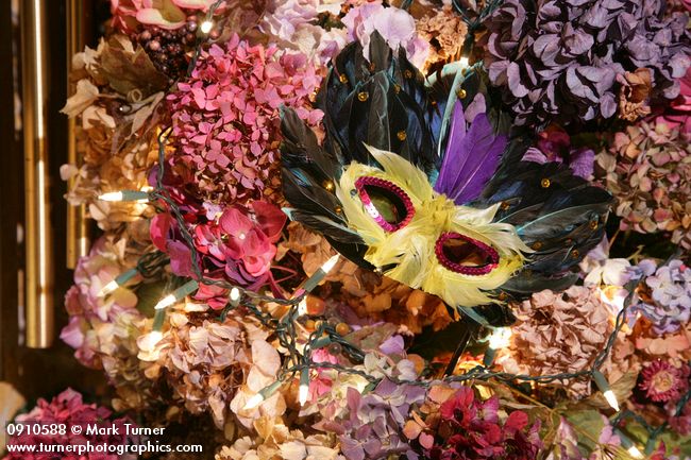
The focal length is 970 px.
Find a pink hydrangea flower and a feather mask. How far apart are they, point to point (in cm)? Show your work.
Pink hydrangea flower: at (238, 118), depth ~ 83.5 cm
Feather mask: at (432, 185), depth ~ 83.8 cm
Offset in the image plane ~ 17.7 cm
Depth offset = 83.8 - 83.5 = 0.3 cm
Distance = sqrt(offset in the image plane**2 + depth offset**2) = sqrt(17.7**2 + 0.3**2) = 17.7 cm
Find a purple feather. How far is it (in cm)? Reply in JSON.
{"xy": [469, 158], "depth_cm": 82.6}
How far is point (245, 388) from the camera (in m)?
0.875
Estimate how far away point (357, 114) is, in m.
0.821
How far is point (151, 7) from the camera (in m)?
0.891
